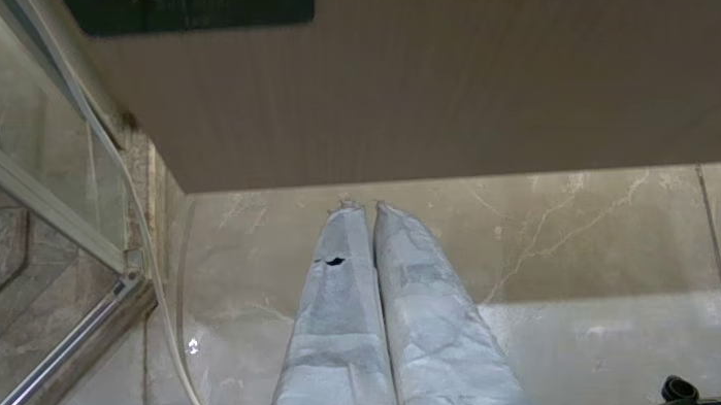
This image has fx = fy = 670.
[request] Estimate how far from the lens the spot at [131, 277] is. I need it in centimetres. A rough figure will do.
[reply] 61
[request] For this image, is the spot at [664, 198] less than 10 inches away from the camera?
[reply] No
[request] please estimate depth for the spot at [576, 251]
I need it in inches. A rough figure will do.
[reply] 27
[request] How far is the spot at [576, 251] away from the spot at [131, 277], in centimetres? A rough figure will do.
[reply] 44
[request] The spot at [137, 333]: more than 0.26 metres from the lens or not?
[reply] Yes
